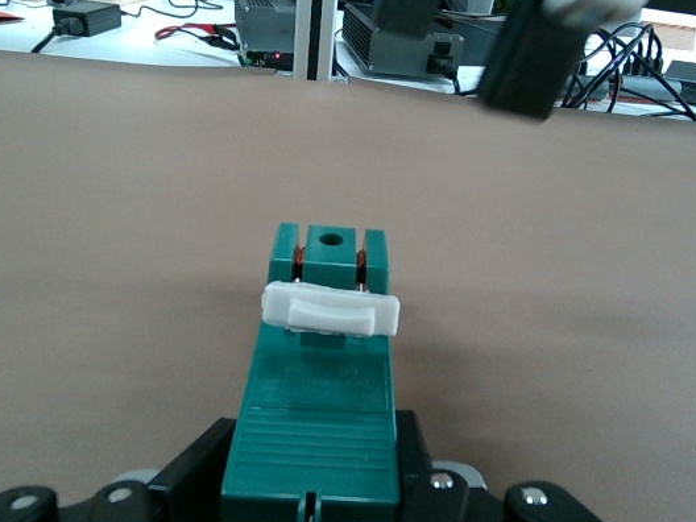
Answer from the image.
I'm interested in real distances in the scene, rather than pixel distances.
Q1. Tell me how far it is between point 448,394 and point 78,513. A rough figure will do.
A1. Approximately 124 mm.

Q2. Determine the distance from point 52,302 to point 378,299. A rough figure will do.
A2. Approximately 148 mm.

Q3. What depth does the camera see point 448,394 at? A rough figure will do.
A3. Approximately 189 mm.

